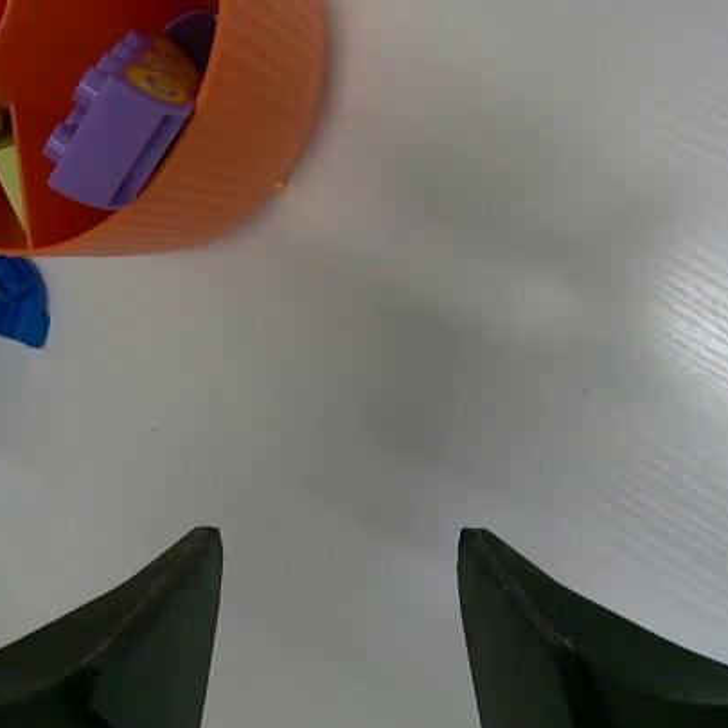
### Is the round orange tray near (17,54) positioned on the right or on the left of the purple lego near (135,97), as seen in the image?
left

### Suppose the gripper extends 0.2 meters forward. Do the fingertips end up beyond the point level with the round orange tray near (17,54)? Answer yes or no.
yes

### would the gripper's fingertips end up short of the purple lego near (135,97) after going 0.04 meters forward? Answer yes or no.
yes

